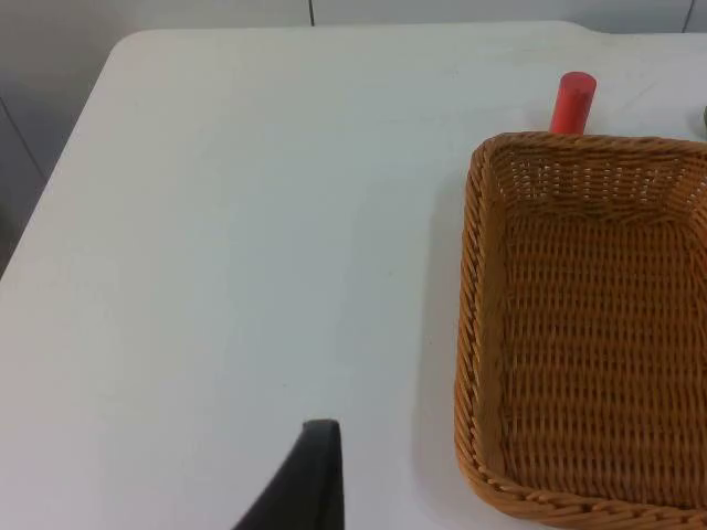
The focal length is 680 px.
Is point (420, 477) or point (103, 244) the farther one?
point (103, 244)

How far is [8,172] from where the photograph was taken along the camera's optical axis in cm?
98.7

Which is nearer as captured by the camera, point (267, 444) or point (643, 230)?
point (267, 444)

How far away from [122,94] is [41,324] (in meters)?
0.300

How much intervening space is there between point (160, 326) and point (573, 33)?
545 mm

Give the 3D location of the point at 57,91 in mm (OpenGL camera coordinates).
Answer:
(-384, 238, -876)

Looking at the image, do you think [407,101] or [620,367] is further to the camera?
[407,101]

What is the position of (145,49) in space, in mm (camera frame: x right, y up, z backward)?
(-239, 257, -770)

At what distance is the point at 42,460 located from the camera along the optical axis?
44.0cm

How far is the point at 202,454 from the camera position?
0.437 meters

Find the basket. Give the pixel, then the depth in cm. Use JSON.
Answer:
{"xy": [597, 330], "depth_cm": 48.0}

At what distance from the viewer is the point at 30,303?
0.527m

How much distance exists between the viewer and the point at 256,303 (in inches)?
20.35

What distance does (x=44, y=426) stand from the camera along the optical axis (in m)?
0.456

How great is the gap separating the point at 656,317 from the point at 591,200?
112 millimetres

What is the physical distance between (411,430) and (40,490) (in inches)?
9.29

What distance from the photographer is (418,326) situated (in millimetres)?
496

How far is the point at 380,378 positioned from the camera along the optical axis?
0.468 m
